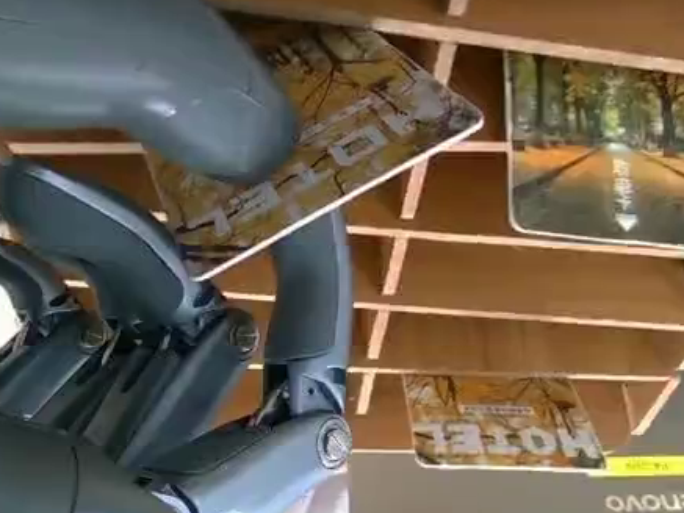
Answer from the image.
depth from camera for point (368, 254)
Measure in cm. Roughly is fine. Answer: 21 cm
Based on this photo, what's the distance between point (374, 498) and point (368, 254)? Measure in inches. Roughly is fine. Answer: 10 in
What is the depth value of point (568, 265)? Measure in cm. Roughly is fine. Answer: 21 cm
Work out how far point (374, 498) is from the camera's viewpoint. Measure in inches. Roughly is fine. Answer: 16 in
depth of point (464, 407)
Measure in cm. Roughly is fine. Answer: 21 cm
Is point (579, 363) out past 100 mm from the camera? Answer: Yes
